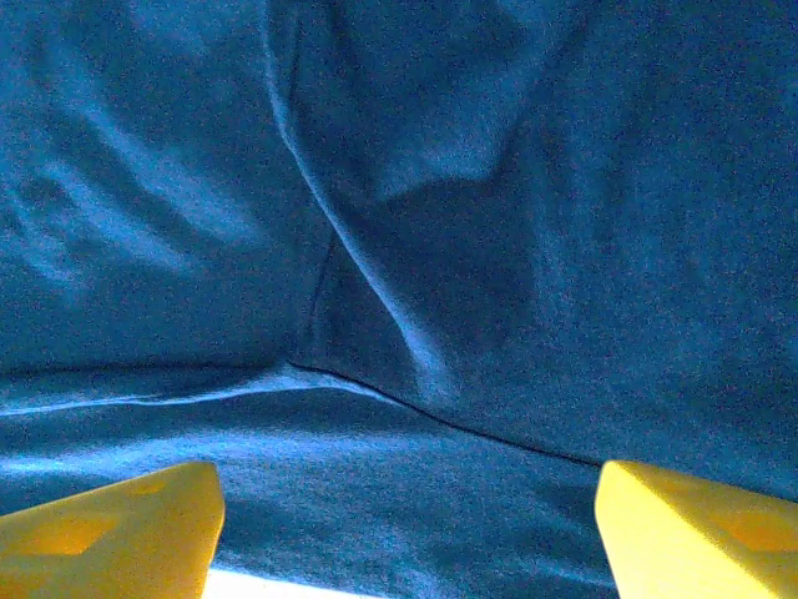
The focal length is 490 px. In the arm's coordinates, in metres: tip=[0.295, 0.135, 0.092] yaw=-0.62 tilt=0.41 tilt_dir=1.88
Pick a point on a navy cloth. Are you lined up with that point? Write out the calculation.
Navy cloth: at (412, 226)
Where the gripper would land: (481, 360)
Gap right in the image: about -0.023 m
Gap up in the image: about 0.044 m
Image right, in the arm's axes = (cos(yaw), sin(yaw)) = (cos(-0.62), sin(-0.62)) = (0.814, -0.581)
Image up, in the arm's axes = (-sin(yaw), cos(yaw)) = (0.581, 0.814)
Move = gap right * image right + gap up * image up = -0.023 * (0.814, -0.581) + 0.044 * (0.581, 0.814) = (0.007, 0.049) m
New position = tip + move = (0.295, 0.135) + (0.007, 0.049) = (0.302, 0.184) m
Length of the move = sqrt(0.007^2 + 0.049^2) = 0.049 m
Lined up (within 0.02 m)? 0.049 >= 0.02, so no
